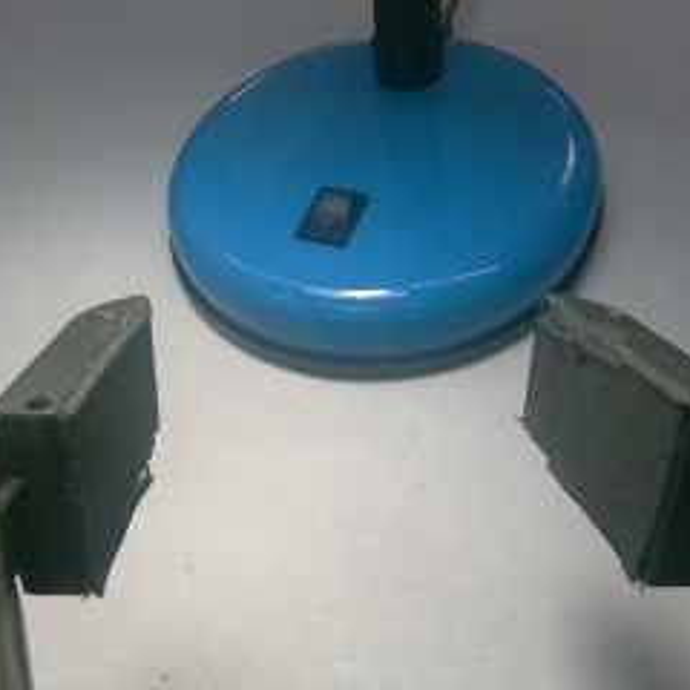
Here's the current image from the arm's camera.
[INFO] measured depth of the small black switch (inches): 7.3
[INFO] the small black switch est. width (inches): 0.6
